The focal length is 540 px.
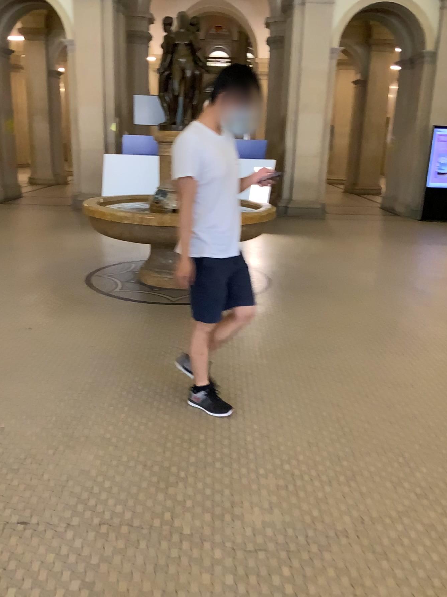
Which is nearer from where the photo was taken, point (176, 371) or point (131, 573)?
point (131, 573)

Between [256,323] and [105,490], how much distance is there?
227 cm

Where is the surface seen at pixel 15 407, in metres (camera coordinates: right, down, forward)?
(-1.13, 0.59, 2.91)

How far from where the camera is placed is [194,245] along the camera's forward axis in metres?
2.61

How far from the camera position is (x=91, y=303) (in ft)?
15.3

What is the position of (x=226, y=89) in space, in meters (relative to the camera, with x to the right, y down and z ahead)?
(0.02, -0.95, 2.46)

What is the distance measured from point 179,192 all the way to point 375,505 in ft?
5.18

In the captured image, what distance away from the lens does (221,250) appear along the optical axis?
2.66 metres

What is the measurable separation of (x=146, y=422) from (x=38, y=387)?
0.78 meters

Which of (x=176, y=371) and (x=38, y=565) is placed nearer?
(x=38, y=565)

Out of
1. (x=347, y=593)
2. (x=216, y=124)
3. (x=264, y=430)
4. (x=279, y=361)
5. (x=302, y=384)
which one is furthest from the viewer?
(x=279, y=361)

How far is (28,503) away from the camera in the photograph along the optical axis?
216cm

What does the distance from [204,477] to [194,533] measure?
0.35m

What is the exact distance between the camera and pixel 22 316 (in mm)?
4364

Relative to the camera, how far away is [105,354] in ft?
12.0

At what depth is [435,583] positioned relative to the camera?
1831 mm

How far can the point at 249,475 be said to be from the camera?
94.0 inches

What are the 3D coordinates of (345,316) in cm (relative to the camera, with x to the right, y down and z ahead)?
(103, 15, 456)

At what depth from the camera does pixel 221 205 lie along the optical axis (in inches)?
103

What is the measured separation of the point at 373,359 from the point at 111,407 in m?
1.83

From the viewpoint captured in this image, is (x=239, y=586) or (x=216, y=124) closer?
(x=239, y=586)

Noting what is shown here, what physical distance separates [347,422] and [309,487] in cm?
65

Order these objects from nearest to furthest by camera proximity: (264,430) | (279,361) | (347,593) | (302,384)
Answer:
(347,593)
(264,430)
(302,384)
(279,361)
